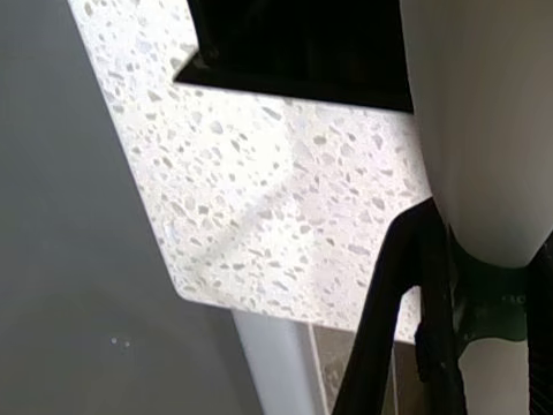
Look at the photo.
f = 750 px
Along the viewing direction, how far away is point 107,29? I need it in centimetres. roughly 21.8 cm
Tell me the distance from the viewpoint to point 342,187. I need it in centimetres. roughly 22.5 cm
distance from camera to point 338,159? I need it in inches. roughly 8.6 in
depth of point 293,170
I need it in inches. roughly 9.0 in
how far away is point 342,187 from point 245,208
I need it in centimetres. roughly 3.8 cm
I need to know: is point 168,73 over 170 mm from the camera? yes
